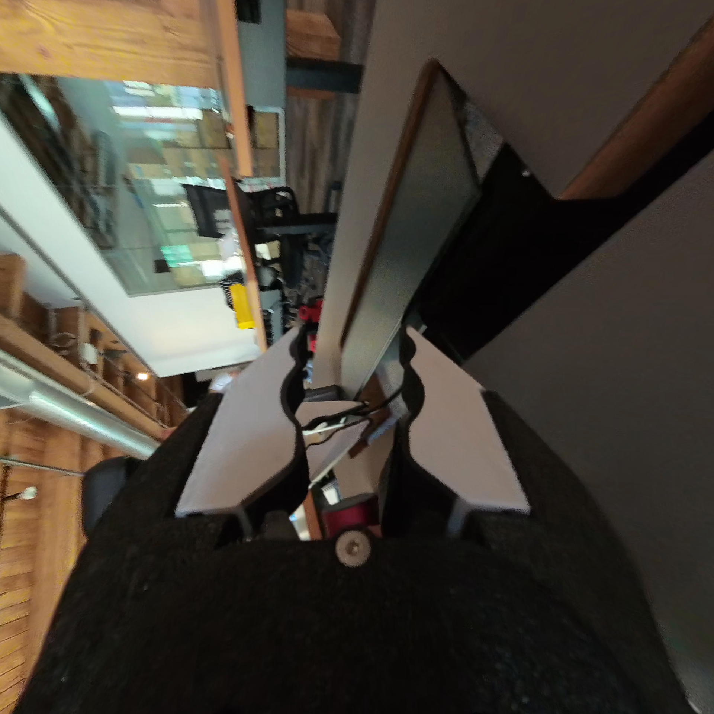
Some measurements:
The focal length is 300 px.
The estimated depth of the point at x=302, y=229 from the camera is 146 cm.
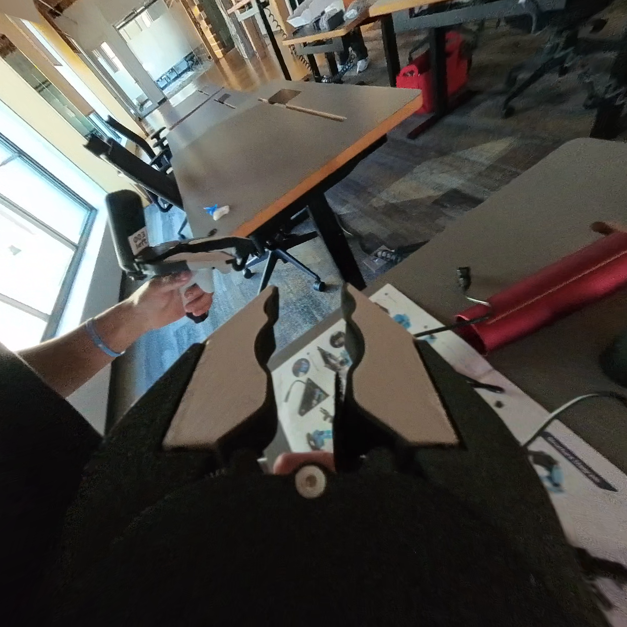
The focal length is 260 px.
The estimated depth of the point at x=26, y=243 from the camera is 238 cm.
